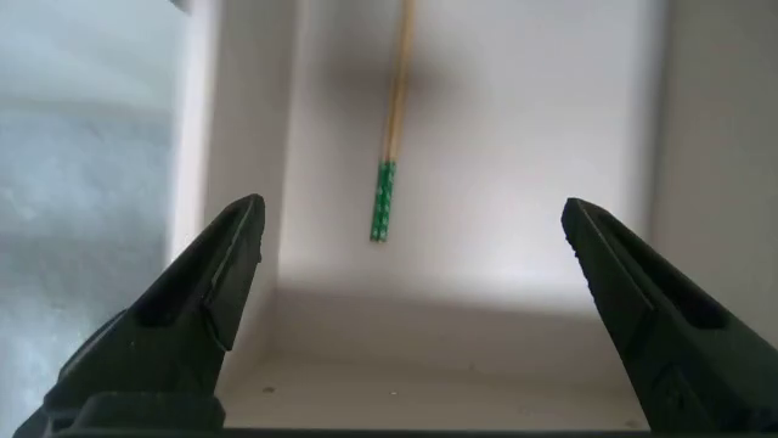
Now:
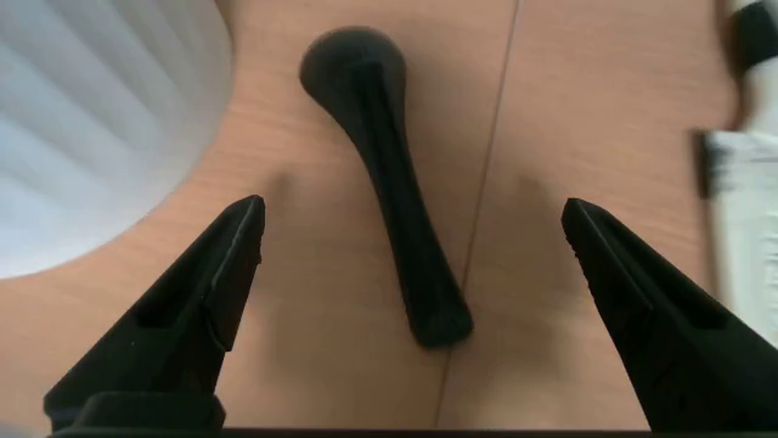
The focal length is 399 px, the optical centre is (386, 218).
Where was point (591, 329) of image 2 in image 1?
out of view
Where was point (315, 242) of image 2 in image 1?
out of view
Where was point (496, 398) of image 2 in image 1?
out of view
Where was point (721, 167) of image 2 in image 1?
out of view
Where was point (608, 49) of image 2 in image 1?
out of view
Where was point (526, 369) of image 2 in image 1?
out of view
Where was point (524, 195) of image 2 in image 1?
out of view
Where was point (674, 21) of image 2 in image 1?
out of view
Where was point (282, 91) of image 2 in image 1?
out of view
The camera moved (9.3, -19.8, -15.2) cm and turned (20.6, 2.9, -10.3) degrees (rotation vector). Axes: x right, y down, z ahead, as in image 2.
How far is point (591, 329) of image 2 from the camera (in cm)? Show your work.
In image 1: out of view, so can't triangulate
Depth by eye ≈ 15.2 cm
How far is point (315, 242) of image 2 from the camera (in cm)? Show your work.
In image 1: out of view, so can't triangulate
Depth by eye ≈ 16.3 cm
